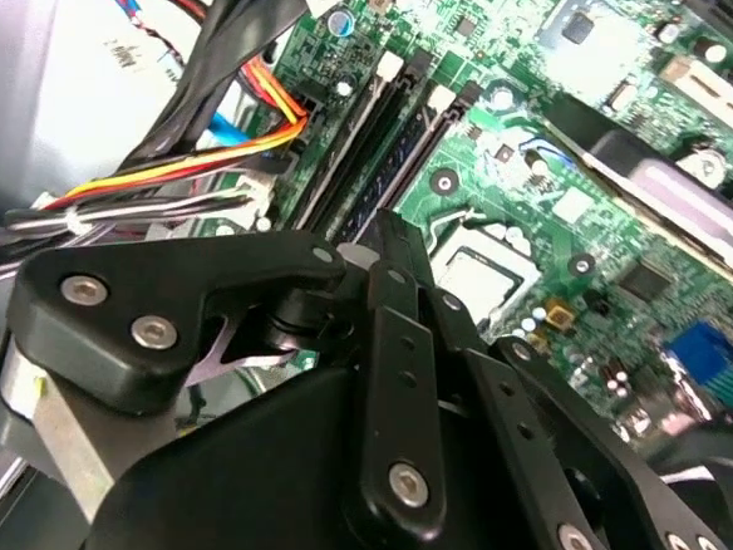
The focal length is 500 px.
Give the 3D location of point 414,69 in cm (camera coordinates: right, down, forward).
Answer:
(1.6, -7.0, 16.8)

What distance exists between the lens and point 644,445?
269mm

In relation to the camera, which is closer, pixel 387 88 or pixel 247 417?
pixel 247 417

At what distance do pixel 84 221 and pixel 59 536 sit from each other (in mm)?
177

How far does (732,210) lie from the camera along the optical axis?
0.137 metres

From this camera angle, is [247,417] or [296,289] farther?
[296,289]

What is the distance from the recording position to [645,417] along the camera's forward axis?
26.5 centimetres

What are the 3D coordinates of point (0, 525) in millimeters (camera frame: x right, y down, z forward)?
(-168, 115, 222)

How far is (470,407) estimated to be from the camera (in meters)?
0.095

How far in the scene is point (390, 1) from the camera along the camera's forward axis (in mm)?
173

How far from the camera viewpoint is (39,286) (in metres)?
0.070

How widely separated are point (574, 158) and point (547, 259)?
7.3 cm

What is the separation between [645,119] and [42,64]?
0.247 m

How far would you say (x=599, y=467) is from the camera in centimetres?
9.8

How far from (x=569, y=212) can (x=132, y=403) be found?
191mm

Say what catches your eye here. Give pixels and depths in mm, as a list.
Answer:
- ram (398, 145): 193 mm

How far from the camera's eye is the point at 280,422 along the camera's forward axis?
0.240ft

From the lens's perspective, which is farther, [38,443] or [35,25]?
[35,25]
